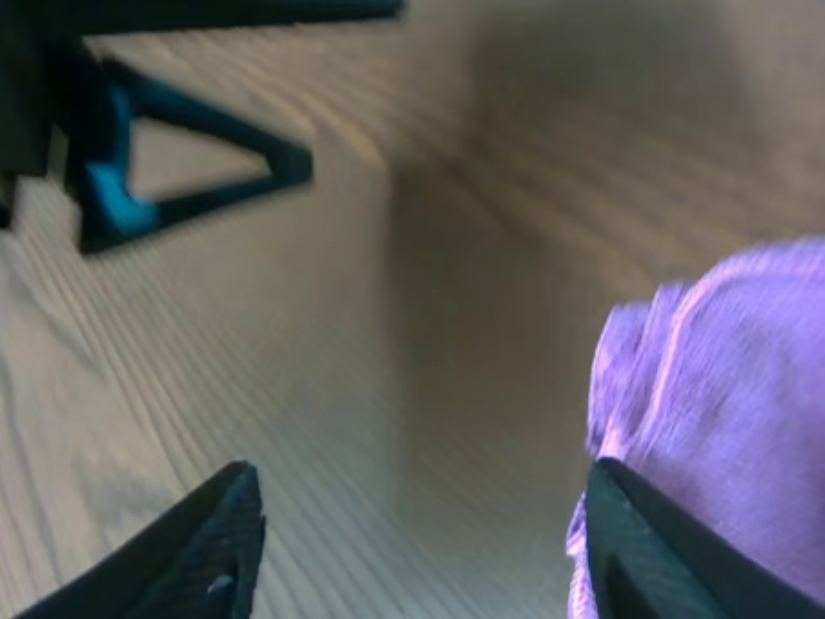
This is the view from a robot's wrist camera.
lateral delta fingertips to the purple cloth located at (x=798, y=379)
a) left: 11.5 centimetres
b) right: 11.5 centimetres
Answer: b
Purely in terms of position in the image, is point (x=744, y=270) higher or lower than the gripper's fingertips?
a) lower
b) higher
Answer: b
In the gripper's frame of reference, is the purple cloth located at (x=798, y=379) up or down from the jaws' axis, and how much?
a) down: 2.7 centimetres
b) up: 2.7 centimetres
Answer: a
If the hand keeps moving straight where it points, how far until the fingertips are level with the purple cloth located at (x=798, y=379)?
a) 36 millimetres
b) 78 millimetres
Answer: b
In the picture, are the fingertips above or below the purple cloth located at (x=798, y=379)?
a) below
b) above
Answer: a
